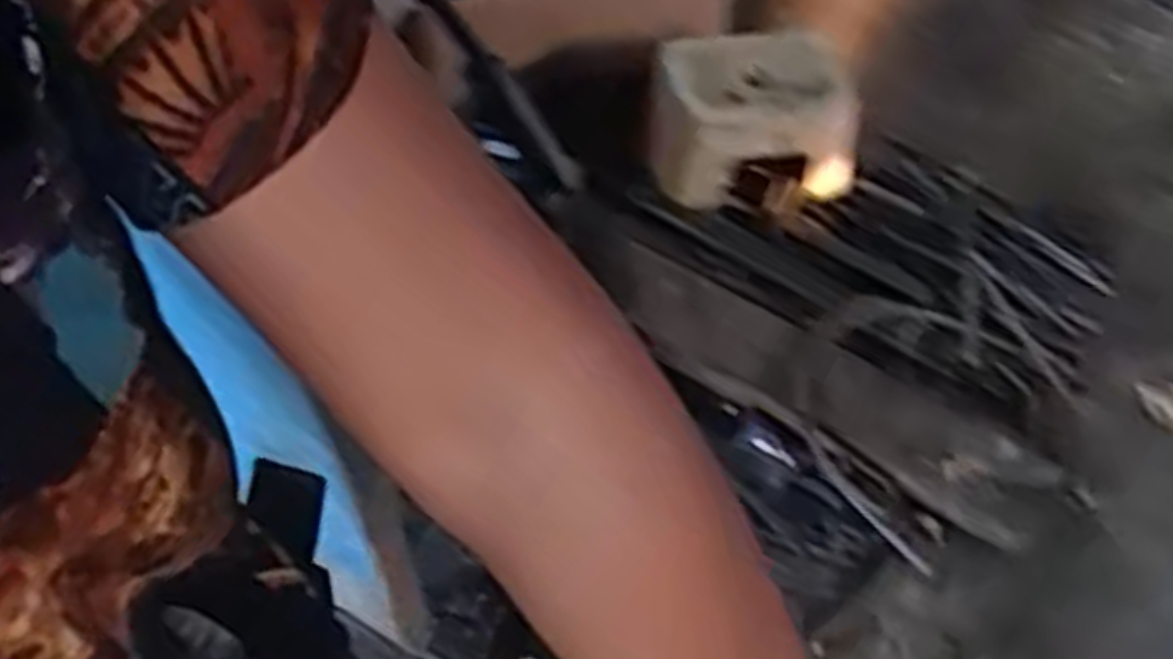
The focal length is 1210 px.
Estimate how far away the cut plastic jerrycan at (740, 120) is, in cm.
175.4
